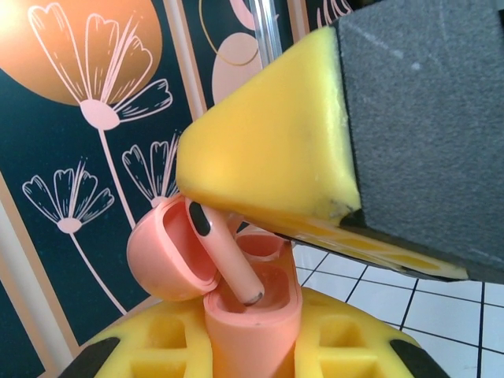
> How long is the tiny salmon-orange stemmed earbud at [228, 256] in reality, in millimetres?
25 mm.
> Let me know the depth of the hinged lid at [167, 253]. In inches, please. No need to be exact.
2 in.
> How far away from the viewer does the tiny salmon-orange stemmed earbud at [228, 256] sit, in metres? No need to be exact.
0.06 m.
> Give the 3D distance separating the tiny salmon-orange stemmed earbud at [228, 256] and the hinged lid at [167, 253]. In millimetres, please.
13 mm.
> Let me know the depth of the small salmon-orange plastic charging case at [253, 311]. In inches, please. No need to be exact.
3 in.
